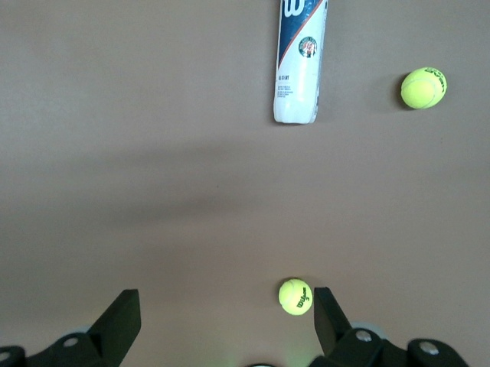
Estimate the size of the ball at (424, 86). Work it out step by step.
True span ≈ 6.5 cm
Opposite edges: (424, 67), (424, 108)
Apparent span = 108 - 67 = 41 px
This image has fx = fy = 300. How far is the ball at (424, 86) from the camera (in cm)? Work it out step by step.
Depth = focal length · true span / apparent span = 300 · 6.5 / 41 = 47.6 cm
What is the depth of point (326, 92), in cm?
53.4
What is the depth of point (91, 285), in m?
0.640
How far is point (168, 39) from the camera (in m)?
0.511
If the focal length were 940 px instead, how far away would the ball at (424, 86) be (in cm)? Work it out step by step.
Depth = focal length · true span / apparent span = 940 · 6.5 / 41 = 149.0 cm
